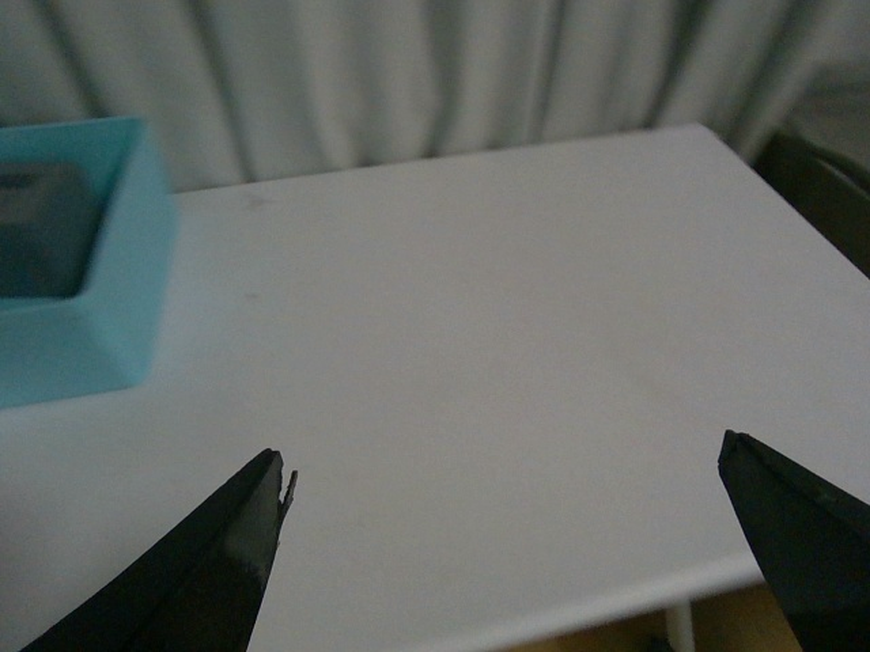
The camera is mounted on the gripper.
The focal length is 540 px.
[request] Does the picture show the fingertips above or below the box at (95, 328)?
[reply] Below
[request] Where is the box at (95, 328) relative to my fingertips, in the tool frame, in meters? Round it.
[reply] Left 0.24m; down 0.11m; forward 0.24m
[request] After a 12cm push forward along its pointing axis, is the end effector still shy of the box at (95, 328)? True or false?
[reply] True
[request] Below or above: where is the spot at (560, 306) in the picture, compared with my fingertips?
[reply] Above
